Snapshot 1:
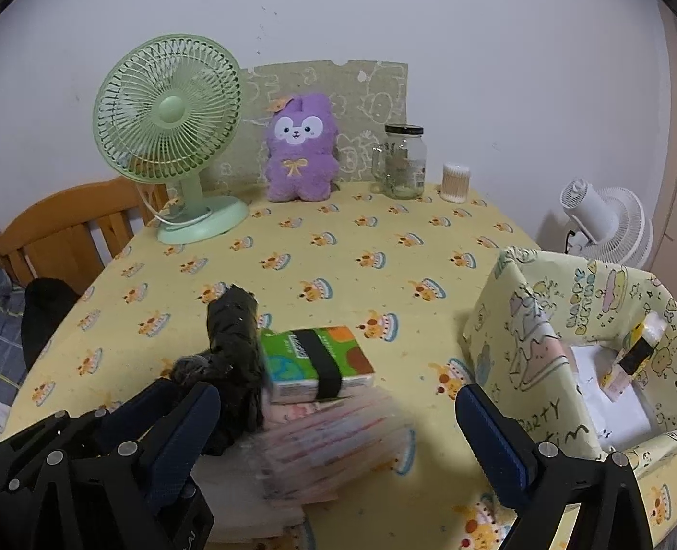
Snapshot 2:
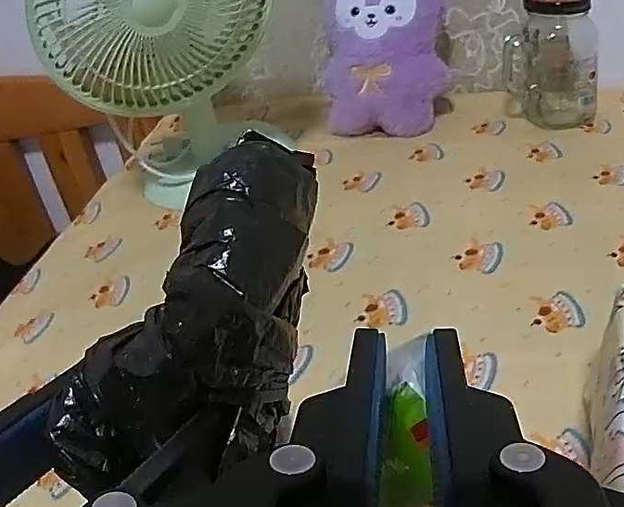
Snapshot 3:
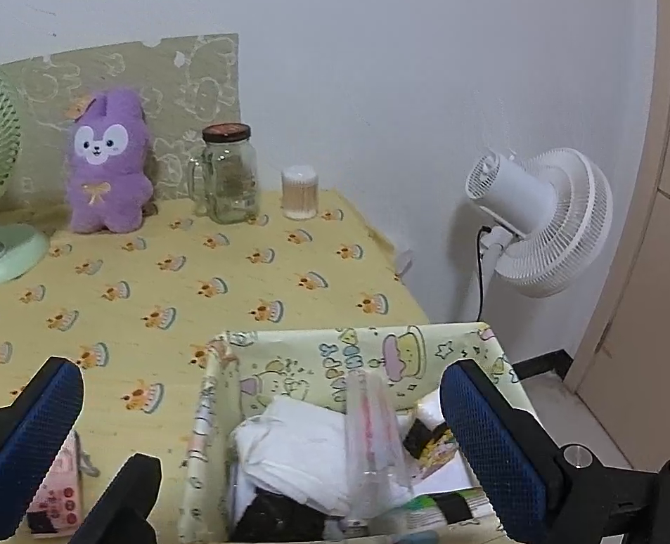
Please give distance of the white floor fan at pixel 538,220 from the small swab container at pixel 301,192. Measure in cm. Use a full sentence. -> The white floor fan at pixel 538,220 and the small swab container at pixel 301,192 are 42.6 cm apart.
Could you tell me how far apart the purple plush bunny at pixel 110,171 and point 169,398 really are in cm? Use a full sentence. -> The vector from the purple plush bunny at pixel 110,171 to point 169,398 has a length of 37.9 cm.
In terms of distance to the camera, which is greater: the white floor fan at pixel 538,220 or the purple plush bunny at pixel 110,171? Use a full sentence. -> Between the white floor fan at pixel 538,220 and the purple plush bunny at pixel 110,171, the object deeper in the scene is the white floor fan.
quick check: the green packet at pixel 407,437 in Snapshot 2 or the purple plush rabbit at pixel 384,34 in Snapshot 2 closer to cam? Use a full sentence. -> Of the green packet at pixel 407,437 in Snapshot 2 and the purple plush rabbit at pixel 384,34 in Snapshot 2, nearest the camera position is the green packet.
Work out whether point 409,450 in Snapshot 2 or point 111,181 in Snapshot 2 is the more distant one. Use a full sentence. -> Of point 409,450 in Snapshot 2 and point 111,181 in Snapshot 2, the more distant from the viewpoint is point 111,181 in Snapshot 2.
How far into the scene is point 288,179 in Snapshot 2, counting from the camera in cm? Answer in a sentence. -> The distance between the camera and point 288,179 in Snapshot 2 comes out to 13.9 cm.
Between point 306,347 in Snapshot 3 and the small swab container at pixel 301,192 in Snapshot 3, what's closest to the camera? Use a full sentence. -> Checking point 306,347 in Snapshot 3 against the small swab container at pixel 301,192 in Snapshot 3, the one with less depth is point 306,347 in Snapshot 3.
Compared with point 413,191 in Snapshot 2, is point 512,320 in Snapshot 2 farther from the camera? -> No
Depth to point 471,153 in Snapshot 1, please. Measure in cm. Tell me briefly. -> The depth of point 471,153 in Snapshot 1 is 60.4 cm.
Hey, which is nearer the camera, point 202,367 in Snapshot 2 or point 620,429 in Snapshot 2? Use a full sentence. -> Checking point 202,367 in Snapshot 2 against point 620,429 in Snapshot 2, the one with less depth is point 202,367 in Snapshot 2.
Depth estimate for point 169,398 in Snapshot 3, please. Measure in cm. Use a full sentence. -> The distance from the camera to point 169,398 in Snapshot 3 is 34.7 cm.
